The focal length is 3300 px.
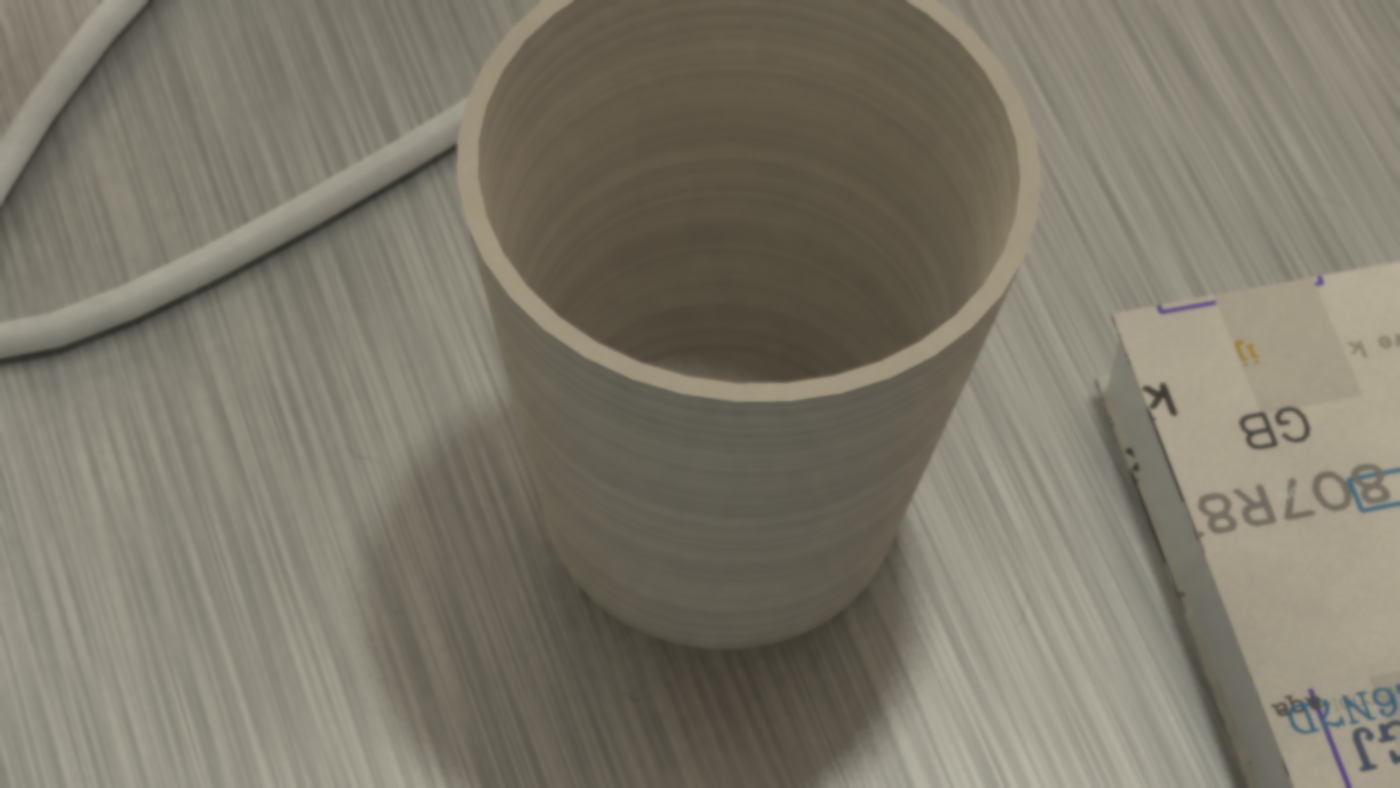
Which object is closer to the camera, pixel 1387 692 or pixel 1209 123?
pixel 1387 692

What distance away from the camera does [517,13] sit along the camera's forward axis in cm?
60.4

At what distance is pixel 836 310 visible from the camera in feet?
1.780

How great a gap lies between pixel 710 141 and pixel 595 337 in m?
0.041

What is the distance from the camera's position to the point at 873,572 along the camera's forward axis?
0.535 metres

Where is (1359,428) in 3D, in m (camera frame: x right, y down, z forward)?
(0.107, 0.006, 0.536)

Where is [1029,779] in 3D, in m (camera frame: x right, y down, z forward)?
(0.052, 0.061, 0.520)

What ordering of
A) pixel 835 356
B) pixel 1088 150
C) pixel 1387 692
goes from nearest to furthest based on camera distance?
pixel 1387 692 → pixel 835 356 → pixel 1088 150

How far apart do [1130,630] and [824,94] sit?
10.2 cm

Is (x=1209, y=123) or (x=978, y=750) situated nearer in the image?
(x=978, y=750)

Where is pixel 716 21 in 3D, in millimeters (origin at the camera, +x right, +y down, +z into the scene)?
(3, -57, 504)

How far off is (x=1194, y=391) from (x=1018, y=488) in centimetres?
3.4

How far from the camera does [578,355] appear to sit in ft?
1.489

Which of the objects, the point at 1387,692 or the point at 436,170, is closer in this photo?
the point at 1387,692

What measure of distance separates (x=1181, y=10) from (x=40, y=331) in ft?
0.710

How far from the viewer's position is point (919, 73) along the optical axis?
0.498m

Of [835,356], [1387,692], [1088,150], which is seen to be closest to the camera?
[1387,692]

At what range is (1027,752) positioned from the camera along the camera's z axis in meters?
0.523

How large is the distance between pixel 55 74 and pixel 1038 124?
17.5 cm

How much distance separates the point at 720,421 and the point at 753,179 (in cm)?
8.3

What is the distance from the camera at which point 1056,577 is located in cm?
54.1

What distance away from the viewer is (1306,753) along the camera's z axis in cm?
50.2

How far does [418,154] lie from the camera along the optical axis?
579mm
